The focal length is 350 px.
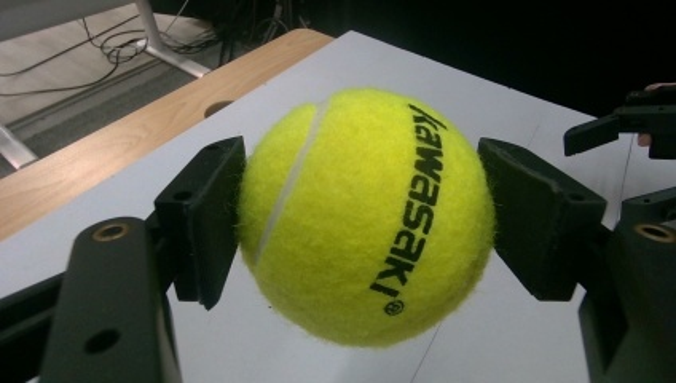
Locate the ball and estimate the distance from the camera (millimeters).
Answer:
[362, 216], 75 millimeters

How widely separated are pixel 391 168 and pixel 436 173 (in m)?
0.01

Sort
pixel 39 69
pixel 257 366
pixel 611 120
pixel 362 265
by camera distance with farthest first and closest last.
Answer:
pixel 39 69, pixel 611 120, pixel 257 366, pixel 362 265

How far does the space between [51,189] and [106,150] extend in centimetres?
6.2

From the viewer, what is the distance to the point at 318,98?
1.354ft

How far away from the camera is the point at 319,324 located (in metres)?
0.09

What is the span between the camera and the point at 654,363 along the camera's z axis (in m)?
0.05

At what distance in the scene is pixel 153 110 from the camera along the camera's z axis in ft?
1.36

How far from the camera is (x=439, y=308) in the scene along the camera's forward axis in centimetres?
8.3

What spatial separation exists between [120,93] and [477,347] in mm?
1762

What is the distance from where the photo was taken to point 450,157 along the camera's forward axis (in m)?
0.08

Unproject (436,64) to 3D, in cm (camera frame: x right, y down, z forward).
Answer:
(13.8, -17.8, 48.3)

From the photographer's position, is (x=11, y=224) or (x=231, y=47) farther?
(x=231, y=47)

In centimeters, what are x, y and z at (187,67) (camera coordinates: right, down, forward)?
(-72.4, -59.5, 165.7)

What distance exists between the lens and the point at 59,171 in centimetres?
34.0

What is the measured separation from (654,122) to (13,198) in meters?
0.55

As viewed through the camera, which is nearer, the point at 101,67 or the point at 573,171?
the point at 573,171

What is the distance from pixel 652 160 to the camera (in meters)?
0.37
